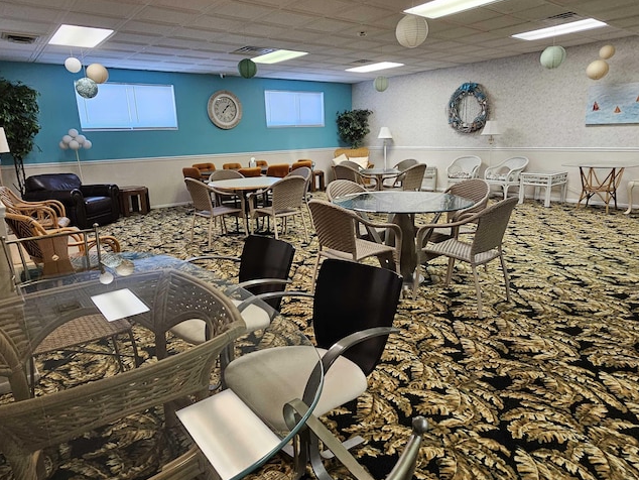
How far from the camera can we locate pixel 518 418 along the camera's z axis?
1925mm

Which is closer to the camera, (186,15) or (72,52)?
(186,15)

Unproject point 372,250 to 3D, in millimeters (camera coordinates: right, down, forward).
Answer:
(410, 82, 3170)

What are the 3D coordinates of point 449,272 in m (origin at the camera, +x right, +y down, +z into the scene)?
(1.11, 0.28, 3.49)

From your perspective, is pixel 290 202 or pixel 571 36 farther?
pixel 571 36

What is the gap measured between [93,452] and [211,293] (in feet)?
2.43

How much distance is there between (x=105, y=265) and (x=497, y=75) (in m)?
8.03

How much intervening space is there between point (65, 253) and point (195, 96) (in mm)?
6127

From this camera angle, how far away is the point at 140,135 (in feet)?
25.9

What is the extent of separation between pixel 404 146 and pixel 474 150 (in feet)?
6.12

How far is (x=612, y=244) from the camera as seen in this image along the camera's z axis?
468 cm

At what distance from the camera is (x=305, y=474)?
1637 mm

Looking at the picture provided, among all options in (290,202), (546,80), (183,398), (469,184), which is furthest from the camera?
(546,80)

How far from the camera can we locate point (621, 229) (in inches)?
211

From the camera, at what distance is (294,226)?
6.27m

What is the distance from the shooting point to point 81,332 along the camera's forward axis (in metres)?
1.71

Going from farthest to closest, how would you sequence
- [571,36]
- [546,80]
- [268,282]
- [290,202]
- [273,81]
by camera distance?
[273,81]
[546,80]
[571,36]
[290,202]
[268,282]

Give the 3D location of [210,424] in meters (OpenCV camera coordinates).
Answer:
(-0.28, 0.46, 1.03)

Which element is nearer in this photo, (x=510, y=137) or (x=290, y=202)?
(x=290, y=202)

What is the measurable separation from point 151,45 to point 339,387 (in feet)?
19.3

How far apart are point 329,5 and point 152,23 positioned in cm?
204

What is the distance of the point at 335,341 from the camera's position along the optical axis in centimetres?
174

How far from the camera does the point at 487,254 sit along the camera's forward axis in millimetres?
3125
